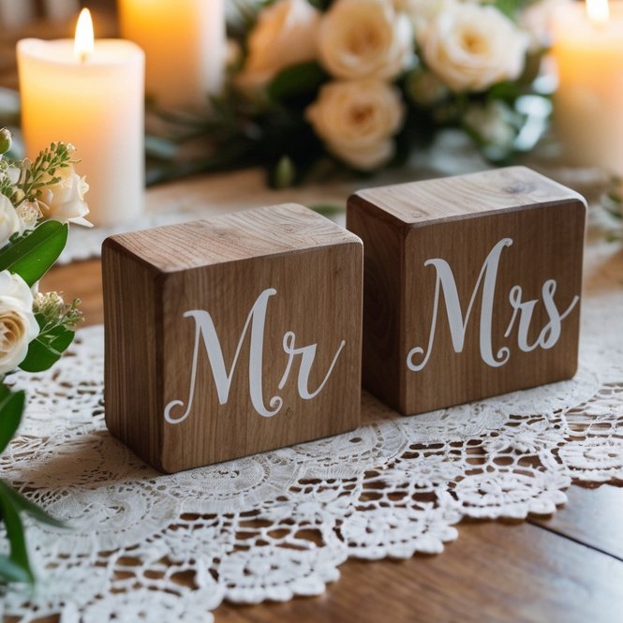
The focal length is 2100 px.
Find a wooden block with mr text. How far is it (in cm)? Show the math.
Position in the image: (232, 333)
Edge pixels: (105, 402), (360, 266)
Span in pixels = √((360 − 105)² + (402 − 266)²) = 289 px
Actual span ≈ 12.5 cm
Distance from the camera = focal length × actual span ÷ span in pixels = 2100 × 12.5 ÷ 289 = 90.8 cm
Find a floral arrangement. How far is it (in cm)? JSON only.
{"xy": [378, 31], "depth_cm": 122.6}
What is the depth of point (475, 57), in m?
1.219
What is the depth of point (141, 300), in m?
0.887
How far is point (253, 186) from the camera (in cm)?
124.9
